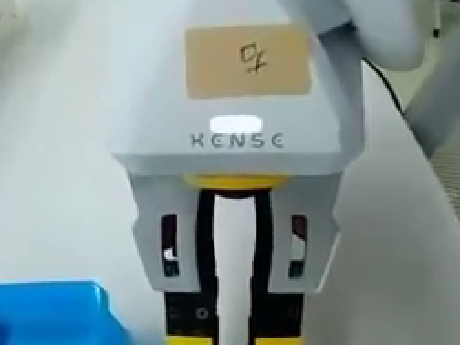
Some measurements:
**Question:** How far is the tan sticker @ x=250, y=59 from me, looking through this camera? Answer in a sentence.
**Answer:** The tan sticker @ x=250, y=59 has a depth from the camera of 75 millimeters.

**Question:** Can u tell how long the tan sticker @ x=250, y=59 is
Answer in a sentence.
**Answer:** The maximum extent of the tan sticker @ x=250, y=59 is roughly 25 millimeters.

